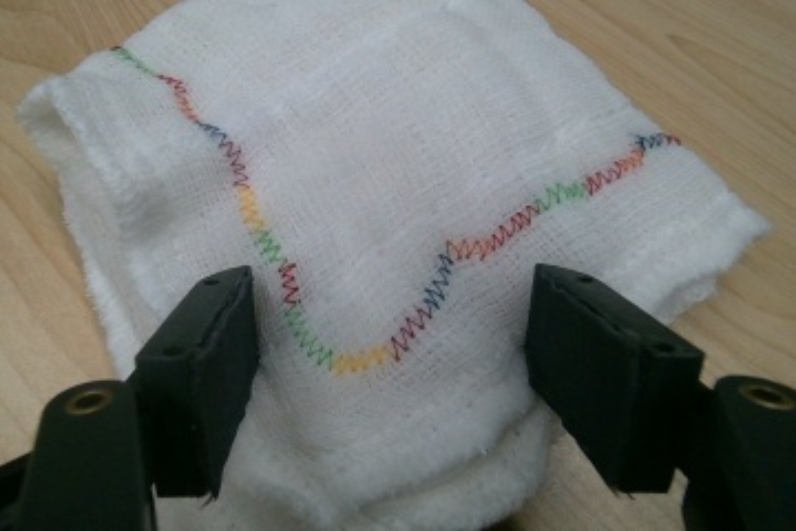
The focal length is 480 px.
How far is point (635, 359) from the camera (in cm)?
6.1
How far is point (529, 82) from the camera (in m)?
0.10
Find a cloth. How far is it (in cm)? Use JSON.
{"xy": [388, 149], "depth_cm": 9.9}
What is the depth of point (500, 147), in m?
0.10
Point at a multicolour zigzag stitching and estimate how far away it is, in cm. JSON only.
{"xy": [463, 248], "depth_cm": 9.2}
